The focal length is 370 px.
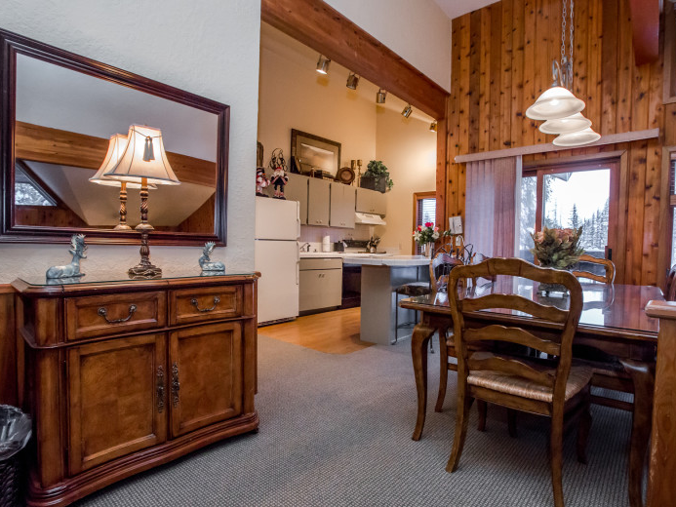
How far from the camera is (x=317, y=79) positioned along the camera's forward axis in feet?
20.9

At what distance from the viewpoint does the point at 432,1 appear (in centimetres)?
466

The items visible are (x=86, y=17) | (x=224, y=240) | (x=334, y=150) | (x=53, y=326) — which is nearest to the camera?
(x=53, y=326)

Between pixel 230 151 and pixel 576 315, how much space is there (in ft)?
6.89

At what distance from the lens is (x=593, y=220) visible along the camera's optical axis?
4.02 m

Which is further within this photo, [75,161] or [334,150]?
[334,150]

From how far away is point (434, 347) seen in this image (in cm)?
396

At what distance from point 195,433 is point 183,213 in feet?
3.92

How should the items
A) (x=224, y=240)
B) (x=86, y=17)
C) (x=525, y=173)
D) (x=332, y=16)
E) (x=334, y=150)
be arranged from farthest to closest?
1. (x=334, y=150)
2. (x=525, y=173)
3. (x=332, y=16)
4. (x=224, y=240)
5. (x=86, y=17)

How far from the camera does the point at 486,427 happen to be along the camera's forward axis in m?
2.18

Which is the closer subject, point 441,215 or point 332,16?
point 332,16

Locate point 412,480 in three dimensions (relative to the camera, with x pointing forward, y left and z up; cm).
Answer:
(166, -34, -102)

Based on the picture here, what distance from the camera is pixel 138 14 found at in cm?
200

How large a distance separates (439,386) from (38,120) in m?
2.70

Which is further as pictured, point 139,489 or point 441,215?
point 441,215

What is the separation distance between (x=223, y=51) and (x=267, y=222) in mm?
2549

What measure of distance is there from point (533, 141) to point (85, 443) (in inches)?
190

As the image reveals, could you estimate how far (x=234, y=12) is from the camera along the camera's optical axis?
2.43 meters

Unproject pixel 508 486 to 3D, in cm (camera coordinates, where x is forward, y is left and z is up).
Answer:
(162, -76, -103)

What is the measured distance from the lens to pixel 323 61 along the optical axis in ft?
14.2

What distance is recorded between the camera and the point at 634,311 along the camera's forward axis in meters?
1.77

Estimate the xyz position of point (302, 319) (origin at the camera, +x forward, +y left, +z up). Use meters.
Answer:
(5.30, 0.48, -0.93)

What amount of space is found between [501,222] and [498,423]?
2.92m
